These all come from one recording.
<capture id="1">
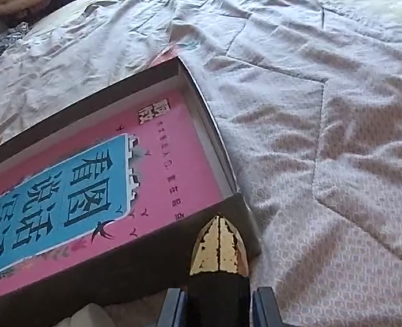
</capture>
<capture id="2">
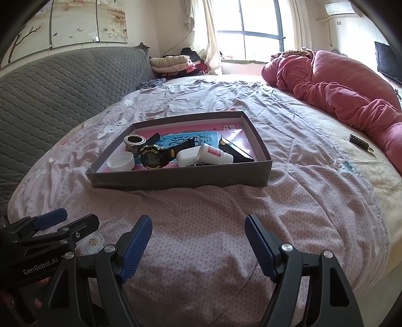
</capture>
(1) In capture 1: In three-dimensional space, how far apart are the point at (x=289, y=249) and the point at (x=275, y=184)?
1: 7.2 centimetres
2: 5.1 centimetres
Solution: 2: 5.1 centimetres
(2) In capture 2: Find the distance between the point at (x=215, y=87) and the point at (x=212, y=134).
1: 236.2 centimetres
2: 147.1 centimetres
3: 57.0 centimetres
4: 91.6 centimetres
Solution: 3: 57.0 centimetres
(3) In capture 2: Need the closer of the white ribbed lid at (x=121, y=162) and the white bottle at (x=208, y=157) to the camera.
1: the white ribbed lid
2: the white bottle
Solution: 2: the white bottle
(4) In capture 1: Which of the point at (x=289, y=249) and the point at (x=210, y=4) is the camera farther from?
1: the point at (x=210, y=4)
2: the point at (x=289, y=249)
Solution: 1: the point at (x=210, y=4)
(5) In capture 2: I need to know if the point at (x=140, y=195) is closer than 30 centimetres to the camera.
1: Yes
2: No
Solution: 1: Yes
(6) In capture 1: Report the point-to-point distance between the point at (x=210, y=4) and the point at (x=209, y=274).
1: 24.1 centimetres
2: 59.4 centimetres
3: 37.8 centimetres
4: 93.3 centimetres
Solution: 2: 59.4 centimetres
